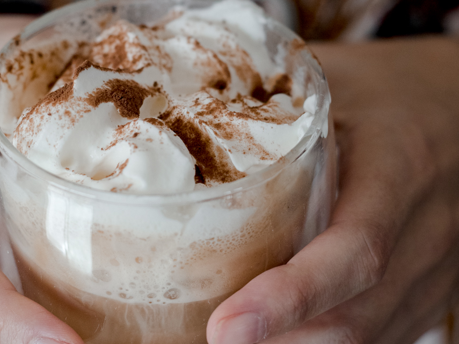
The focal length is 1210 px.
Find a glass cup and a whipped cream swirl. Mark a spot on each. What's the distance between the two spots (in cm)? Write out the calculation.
Glass cup: pixel (139, 235), depth ~ 25.5 cm
Whipped cream swirl: pixel (167, 105), depth ~ 28.1 cm
Offset in the image plane ~ 2.7 cm
Depth offset = 28.1 - 25.5 = 2.6 cm
Total distance = sqrt(offset in the image plane**2 + depth offset**2) = sqrt(2.7**2 + 2.6**2) = 3.7 cm
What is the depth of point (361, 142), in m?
0.31
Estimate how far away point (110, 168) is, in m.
0.26
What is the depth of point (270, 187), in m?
0.26
